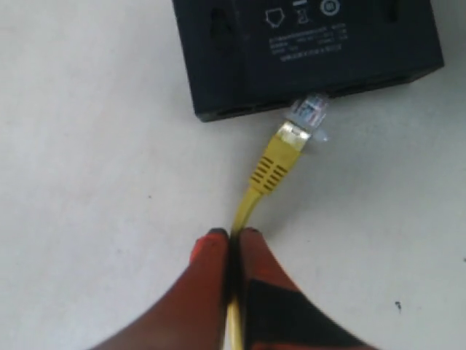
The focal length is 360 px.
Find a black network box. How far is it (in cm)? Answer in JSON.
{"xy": [258, 55], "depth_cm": 11.1}
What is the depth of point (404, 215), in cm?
13.2
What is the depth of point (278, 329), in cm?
6.5
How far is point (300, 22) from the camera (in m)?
0.110
